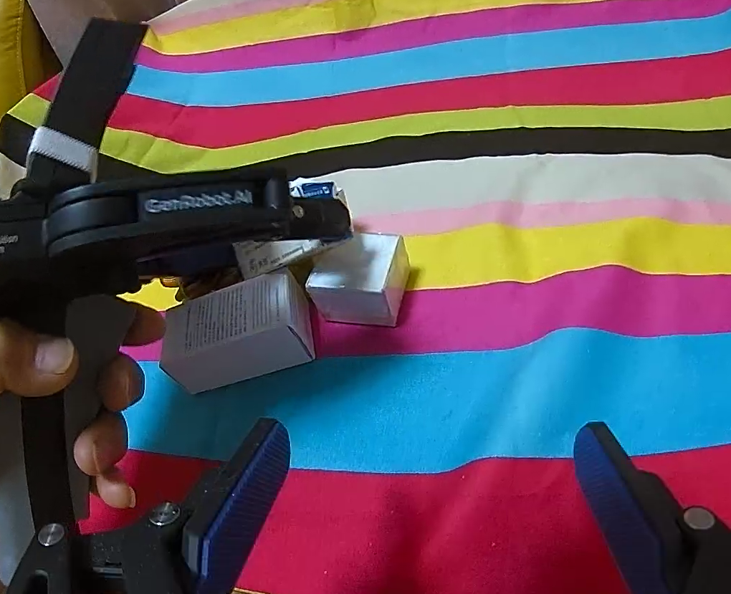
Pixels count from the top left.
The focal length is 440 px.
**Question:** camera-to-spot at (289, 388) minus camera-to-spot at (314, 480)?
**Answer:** 1.4 in

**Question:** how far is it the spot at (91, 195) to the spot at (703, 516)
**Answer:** 6.7 in

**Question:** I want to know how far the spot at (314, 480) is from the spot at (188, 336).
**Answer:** 4.1 in

